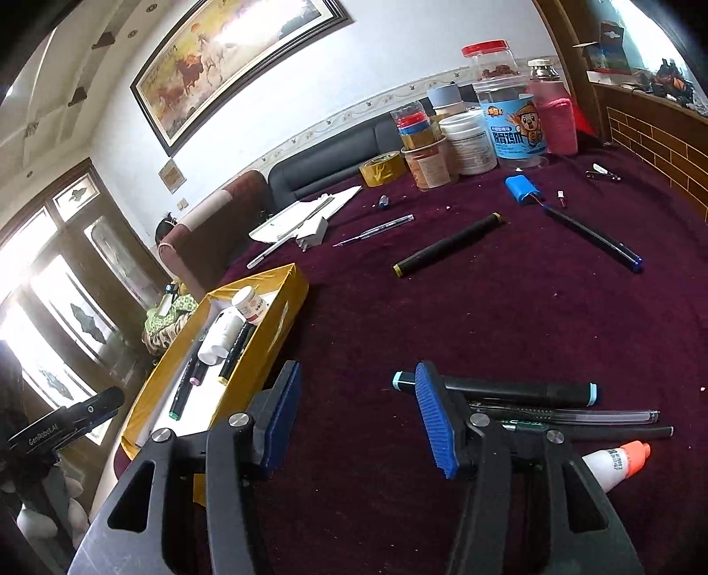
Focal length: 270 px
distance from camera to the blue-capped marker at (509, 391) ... 14.2 cm
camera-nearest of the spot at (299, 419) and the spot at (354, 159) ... the spot at (299, 419)
